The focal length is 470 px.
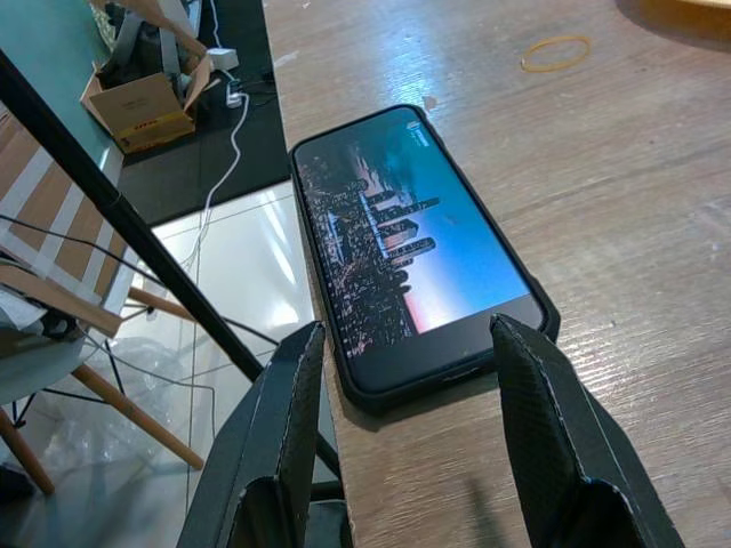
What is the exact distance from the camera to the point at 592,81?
0.240 meters

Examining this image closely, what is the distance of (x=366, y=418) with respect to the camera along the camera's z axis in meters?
0.152

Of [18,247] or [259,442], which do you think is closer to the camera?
[259,442]

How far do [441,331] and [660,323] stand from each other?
68mm

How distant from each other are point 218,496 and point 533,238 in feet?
0.485

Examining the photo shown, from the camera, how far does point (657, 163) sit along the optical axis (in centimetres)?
19.0

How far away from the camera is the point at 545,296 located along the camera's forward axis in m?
0.154

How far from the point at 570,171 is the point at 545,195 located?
0.060ft

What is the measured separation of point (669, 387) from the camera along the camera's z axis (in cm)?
13.2

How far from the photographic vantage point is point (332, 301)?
6.81 inches

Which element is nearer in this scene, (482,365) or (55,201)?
(482,365)

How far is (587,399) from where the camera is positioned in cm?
7.7

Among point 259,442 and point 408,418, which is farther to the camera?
point 408,418

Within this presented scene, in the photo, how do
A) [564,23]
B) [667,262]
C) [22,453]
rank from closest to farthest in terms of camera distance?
1. [667,262]
2. [564,23]
3. [22,453]

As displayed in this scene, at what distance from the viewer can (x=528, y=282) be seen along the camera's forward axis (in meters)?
0.159

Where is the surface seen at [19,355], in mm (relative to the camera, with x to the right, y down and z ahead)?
(-481, 111, 643)

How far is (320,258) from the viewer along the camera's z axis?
7.44 inches

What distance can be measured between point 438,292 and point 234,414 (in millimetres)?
99

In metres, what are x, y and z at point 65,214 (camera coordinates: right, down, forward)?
(-0.432, -0.086, 0.663)

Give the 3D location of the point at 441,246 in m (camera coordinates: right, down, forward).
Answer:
(0.027, -0.011, 0.178)

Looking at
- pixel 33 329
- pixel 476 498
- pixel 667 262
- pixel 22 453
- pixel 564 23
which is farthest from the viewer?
pixel 22 453

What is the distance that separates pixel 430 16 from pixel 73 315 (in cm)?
54.0

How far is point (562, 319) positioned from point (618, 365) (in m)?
0.022
